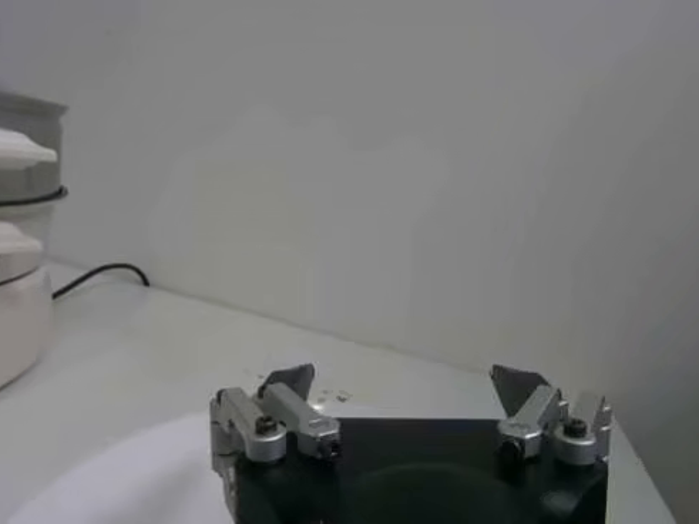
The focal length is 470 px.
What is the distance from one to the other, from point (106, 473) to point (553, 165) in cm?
47.9

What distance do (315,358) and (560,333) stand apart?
0.28 metres

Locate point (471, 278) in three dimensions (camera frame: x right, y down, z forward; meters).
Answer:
(0.145, 0.019, 0.540)

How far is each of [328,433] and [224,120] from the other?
0.53 metres

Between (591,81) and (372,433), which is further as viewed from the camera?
(591,81)

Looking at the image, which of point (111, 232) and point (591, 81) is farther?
point (111, 232)

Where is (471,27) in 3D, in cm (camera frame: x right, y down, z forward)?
(13.3, -25.4, 49.6)

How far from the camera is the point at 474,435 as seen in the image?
158 mm

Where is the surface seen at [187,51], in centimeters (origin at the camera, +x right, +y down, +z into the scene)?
(-20.4, -26.5, 60.4)

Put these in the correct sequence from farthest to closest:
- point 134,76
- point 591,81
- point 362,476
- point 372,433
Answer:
point 134,76 > point 591,81 > point 372,433 > point 362,476

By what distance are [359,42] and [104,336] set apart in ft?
1.39

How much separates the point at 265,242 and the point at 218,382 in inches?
8.53

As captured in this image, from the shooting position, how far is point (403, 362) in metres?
0.55

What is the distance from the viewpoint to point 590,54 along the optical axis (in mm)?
465

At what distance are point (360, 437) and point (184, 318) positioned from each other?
473 mm

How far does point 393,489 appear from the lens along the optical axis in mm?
129

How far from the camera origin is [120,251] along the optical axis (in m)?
0.68

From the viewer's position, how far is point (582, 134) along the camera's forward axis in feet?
1.57

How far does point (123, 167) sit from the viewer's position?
657 mm

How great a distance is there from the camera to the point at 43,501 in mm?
249

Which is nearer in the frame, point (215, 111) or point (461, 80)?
point (461, 80)

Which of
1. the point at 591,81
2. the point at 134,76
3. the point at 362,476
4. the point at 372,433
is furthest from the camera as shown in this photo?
the point at 134,76

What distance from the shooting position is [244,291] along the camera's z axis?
632 mm
